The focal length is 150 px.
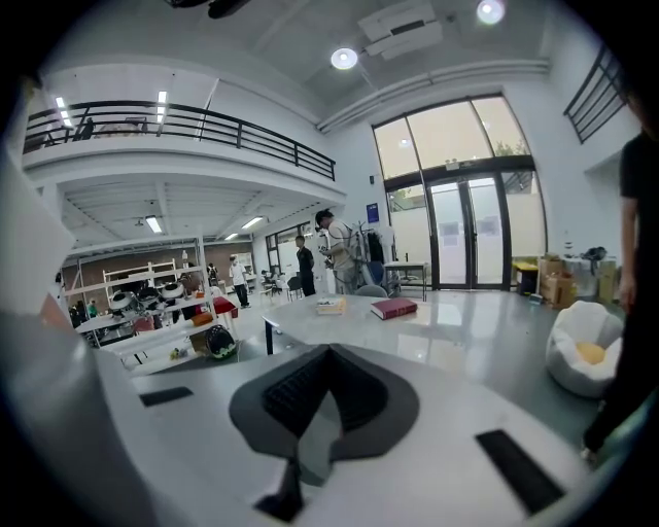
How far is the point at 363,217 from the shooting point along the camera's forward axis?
3771 millimetres

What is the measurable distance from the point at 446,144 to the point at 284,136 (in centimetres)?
363.0

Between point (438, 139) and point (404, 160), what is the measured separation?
0.98 metres

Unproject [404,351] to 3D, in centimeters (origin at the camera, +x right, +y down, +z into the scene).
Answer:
(27.1, 32.3, 50.2)

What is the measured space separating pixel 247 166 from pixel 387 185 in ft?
10.31

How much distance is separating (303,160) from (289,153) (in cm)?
37.8

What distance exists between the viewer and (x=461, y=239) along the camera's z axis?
2.78 metres

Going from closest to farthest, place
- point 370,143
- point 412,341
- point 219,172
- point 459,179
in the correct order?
point 412,341
point 219,172
point 459,179
point 370,143

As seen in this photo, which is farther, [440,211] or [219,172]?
[440,211]

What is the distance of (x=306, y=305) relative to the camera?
1.17m

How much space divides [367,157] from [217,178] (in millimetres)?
3432

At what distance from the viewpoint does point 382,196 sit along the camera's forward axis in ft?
11.34

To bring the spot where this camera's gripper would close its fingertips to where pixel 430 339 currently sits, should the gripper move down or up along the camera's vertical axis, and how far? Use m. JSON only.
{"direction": "down", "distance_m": 0.254}

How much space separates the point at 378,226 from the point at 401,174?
1456mm

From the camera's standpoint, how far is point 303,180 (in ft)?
9.64

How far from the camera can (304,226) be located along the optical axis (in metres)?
5.06

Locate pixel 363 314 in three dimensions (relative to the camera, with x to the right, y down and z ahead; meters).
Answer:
(0.196, 0.299, 0.895)

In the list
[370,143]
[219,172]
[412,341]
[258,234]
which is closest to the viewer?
[412,341]

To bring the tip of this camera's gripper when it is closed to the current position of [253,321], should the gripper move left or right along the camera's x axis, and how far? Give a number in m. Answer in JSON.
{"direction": "left", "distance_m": 1.649}

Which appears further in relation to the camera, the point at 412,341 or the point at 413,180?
the point at 413,180

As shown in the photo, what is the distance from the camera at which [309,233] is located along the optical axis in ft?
16.48

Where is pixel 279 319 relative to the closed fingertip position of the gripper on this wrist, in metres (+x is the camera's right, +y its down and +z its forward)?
(-0.323, 0.300, 0.831)

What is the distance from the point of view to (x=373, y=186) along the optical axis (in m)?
3.54

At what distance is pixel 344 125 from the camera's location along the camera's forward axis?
366.5 cm

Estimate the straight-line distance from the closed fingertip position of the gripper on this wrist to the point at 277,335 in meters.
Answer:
2.53

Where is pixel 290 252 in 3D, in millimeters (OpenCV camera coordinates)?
(-1373, -401, 5192)

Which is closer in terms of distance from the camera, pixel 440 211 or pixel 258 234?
pixel 440 211
